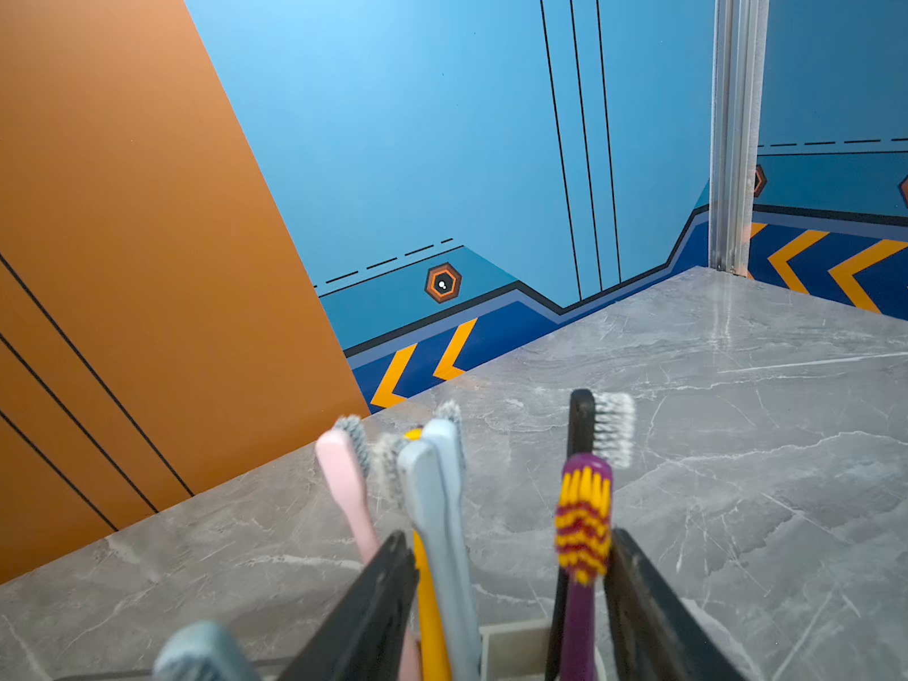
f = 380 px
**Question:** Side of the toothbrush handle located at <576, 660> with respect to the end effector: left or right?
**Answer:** Right

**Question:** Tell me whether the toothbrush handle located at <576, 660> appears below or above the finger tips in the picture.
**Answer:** Below

